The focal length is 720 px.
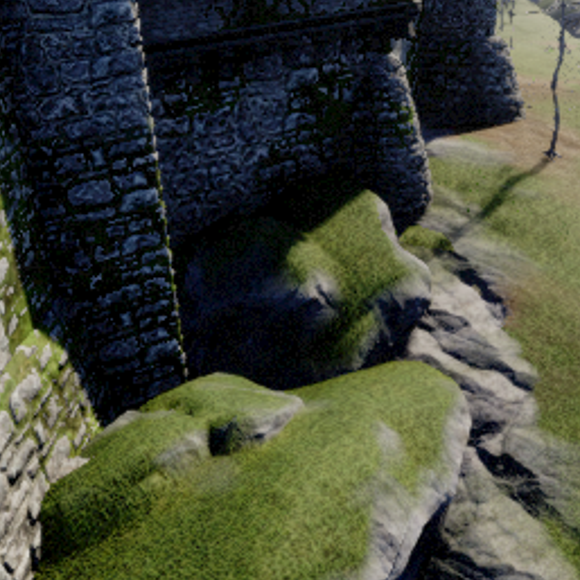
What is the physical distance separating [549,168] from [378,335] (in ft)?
37.9

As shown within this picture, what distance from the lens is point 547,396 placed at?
689 inches

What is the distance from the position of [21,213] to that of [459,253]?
13.4m

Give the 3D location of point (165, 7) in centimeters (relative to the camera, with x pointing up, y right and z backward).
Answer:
(716, -313, -1740)

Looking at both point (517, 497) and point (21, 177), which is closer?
point (21, 177)

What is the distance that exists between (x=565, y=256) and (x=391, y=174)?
5.74 metres

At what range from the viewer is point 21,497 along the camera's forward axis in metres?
11.8

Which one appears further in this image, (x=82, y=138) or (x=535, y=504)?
(x=535, y=504)

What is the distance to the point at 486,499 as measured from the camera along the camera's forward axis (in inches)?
619

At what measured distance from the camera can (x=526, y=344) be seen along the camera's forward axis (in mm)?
18730

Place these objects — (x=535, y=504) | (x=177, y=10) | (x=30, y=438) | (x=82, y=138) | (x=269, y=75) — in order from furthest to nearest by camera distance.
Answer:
(x=269, y=75) → (x=177, y=10) → (x=535, y=504) → (x=82, y=138) → (x=30, y=438)

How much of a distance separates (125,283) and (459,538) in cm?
856

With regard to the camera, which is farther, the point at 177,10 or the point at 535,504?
the point at 177,10

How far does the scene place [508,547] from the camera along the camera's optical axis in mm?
14759

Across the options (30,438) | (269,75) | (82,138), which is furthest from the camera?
(269,75)

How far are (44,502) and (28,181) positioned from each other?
5.47 metres

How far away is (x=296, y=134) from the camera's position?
21.6 m

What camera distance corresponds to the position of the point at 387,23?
21402 mm

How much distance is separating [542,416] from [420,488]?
483 centimetres

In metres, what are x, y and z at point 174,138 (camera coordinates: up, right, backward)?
(4.31, -3.21, -19.74)

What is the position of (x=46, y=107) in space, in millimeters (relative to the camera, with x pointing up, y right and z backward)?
(3339, -4378, -12650)

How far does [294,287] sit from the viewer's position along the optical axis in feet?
61.4

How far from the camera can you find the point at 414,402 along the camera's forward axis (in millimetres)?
15917
